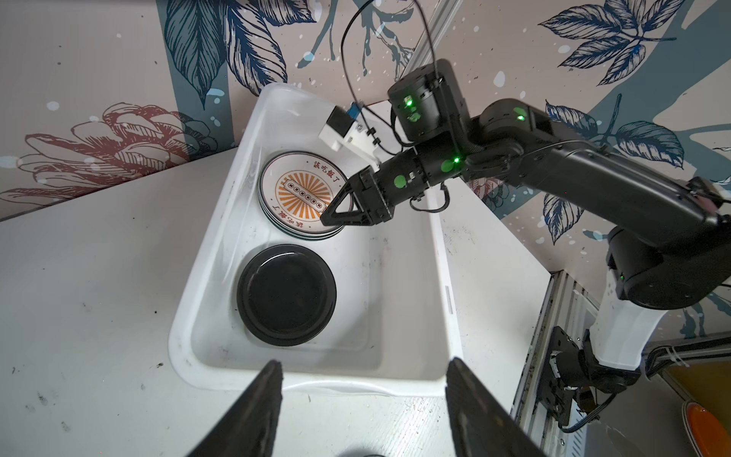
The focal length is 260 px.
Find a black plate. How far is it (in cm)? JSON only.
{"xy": [285, 289], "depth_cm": 41.2}
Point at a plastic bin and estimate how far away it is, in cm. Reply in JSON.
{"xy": [387, 345], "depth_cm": 43.6}
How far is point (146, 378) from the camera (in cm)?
30.6
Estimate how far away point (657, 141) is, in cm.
52.9
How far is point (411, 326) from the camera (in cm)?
39.8
